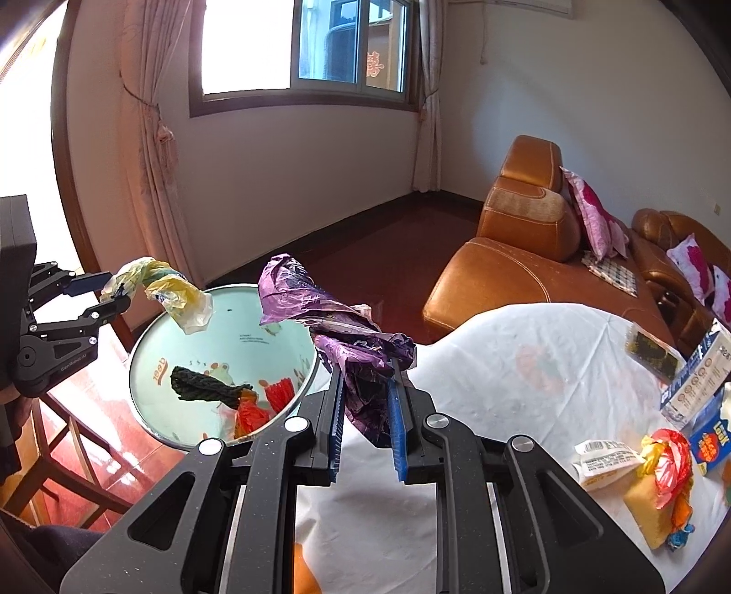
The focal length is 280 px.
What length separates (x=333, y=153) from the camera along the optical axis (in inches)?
59.40

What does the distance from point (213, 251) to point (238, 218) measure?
0.198m

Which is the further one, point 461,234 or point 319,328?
point 461,234

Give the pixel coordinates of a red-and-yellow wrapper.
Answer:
(667,462)

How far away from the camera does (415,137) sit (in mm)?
2131

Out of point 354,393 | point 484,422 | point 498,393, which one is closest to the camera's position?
point 354,393

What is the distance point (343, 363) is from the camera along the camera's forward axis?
0.113 m

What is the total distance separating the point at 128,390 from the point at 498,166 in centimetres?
274.1

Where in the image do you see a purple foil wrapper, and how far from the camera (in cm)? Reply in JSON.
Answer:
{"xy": [334, 320], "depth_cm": 15.0}

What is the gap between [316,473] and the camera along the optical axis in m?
0.062

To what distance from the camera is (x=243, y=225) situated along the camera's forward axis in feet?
4.076

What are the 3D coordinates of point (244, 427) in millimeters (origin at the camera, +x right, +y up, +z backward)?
(-145, -159, -303)

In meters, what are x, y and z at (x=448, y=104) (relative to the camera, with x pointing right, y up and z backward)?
(0.800, 1.783, -2.040)

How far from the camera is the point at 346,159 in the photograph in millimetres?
1616

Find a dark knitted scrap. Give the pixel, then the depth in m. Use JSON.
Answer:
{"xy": [206, 389], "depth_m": 0.313}

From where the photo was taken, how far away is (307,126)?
1.272m

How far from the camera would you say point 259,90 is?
37.87 inches

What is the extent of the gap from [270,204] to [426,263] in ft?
3.178

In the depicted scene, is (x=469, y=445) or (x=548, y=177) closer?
(x=469, y=445)

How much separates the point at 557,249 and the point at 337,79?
1544 mm

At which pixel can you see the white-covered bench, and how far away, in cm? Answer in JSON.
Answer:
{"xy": [526, 366], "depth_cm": 23.7}
